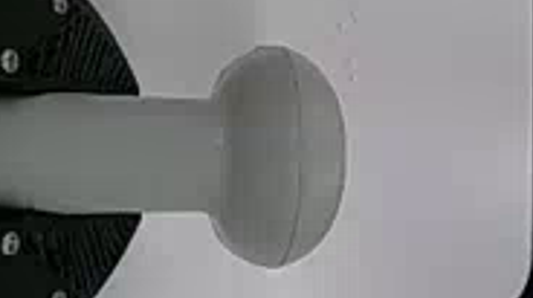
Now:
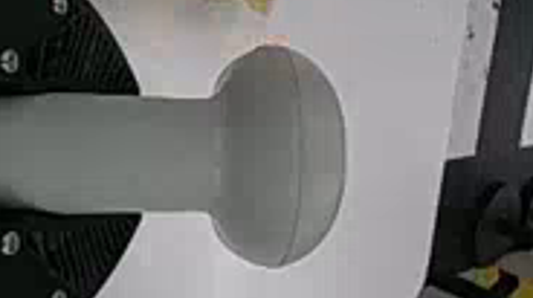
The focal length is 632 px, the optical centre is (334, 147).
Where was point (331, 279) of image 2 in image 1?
[430, 254]
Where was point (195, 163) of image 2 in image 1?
moved
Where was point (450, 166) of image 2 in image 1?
hidden
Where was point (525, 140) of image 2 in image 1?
out of view
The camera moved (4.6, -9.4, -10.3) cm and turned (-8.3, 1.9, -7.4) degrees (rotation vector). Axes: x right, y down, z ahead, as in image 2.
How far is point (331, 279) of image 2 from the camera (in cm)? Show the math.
Match in image 1: (430, 254)
Lens distortion: small
Without the rotation = (430, 254) rotated by (8.3, -1.9, 7.4) degrees = (399, 171)
Shift in y = 171 - 279 = -108 px
Pixels from centre = 171 - 147 = 24 px
Depth = (focal length * move down - pixels from centre * move ahead) / shift = (632 * (-9.4) - 24 * (-10.3)) / (-108) = (-5940.8 - (-247.2)) / (-108) = -5693.6 / (-108) = 52.7 cm
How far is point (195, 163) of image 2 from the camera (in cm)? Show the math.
Match in image 1: it moved, so can't triangulate
Estimated depth ~ 16.1 cm
